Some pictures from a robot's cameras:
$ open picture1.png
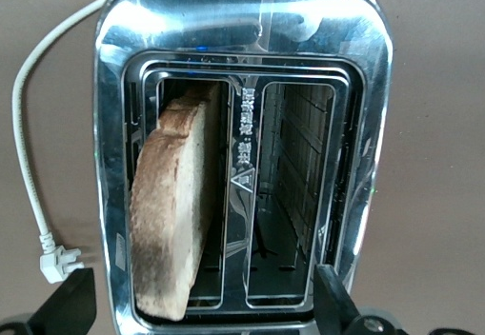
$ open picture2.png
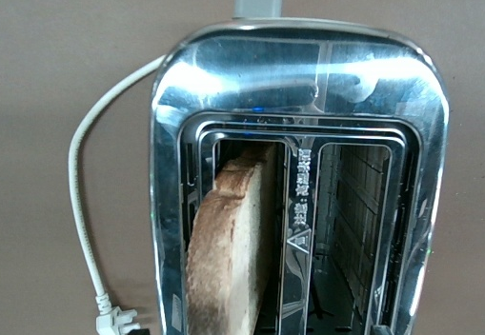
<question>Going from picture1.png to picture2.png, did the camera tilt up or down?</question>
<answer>Up.</answer>
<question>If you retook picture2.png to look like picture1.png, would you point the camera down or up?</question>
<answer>Down.</answer>
